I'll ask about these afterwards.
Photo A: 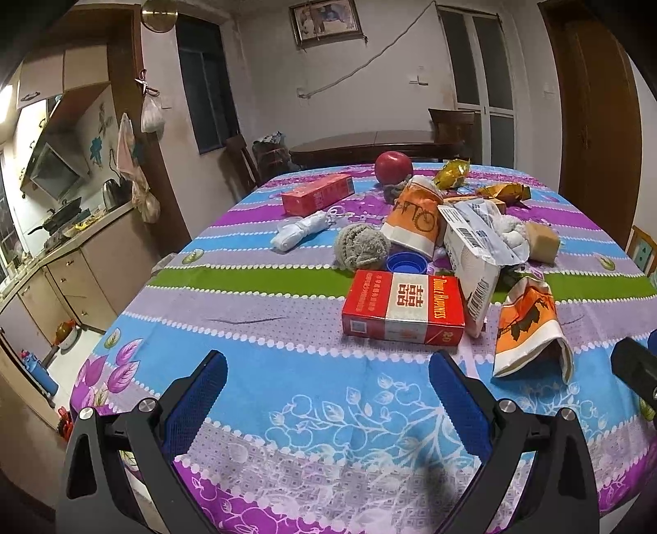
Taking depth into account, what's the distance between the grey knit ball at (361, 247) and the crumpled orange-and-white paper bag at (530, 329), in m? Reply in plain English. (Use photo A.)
Straight line: 0.155m.
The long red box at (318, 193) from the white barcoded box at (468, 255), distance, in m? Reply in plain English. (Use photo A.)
It's about 0.277m.
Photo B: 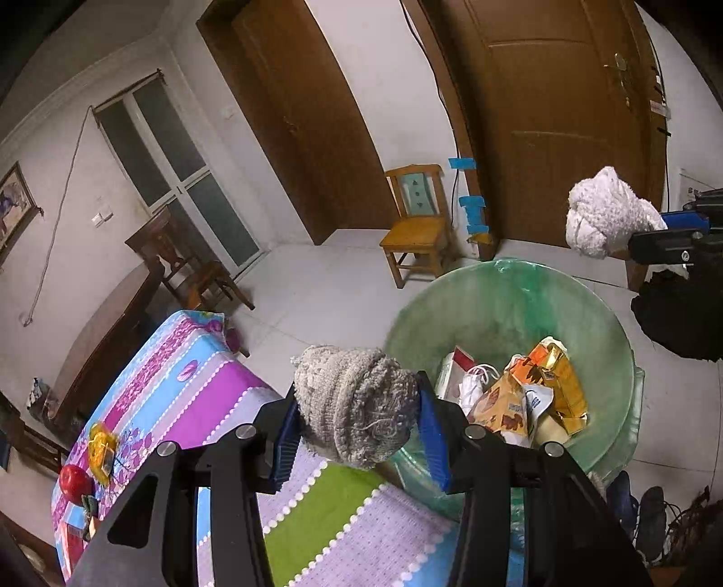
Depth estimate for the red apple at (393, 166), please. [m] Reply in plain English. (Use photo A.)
0.414m.
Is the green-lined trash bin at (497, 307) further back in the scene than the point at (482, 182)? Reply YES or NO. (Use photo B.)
NO
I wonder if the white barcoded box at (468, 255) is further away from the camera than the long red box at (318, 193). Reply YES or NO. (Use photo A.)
NO
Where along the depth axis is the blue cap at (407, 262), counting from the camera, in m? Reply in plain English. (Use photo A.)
It's about 0.234m away.
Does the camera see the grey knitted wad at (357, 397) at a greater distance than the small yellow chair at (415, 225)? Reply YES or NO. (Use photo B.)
NO
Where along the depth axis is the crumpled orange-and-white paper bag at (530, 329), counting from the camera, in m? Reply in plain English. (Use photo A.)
Depth: 0.120m.
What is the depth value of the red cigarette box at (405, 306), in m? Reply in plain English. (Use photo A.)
Looks like 0.164m.
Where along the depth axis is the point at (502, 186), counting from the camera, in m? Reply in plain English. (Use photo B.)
1.052m or so.
